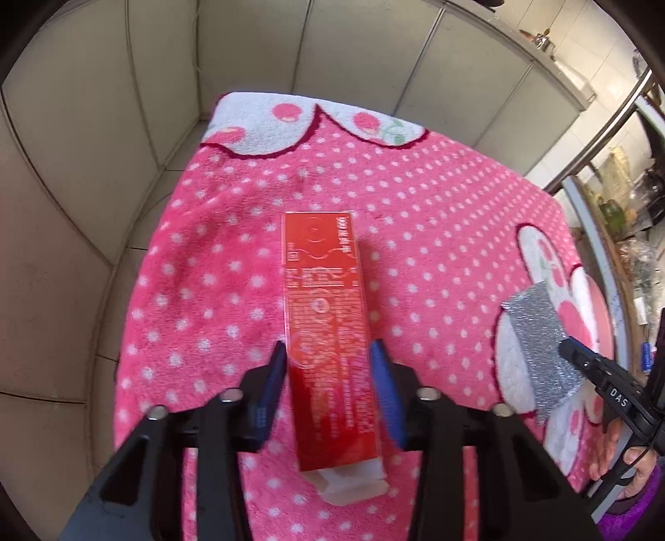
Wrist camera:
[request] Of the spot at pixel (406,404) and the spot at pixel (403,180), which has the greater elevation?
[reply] The spot at pixel (406,404)
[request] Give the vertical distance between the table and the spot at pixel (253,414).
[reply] ~2.1 inches
